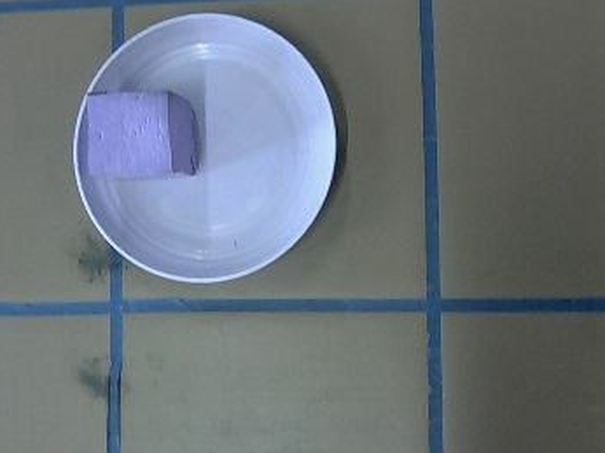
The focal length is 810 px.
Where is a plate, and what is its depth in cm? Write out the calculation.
Position in the image: (256, 195)
Endpoints: (205, 14), (205, 282)
Size in pixels = 282 - 14 = 268 px
Real size: about 19.9 cm
Distance from the camera = focal length * real size / size in pixels = 810 * 19.9 / 268 = 60.1 cm
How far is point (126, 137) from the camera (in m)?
0.56
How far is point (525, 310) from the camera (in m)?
0.58
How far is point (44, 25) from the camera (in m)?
0.65
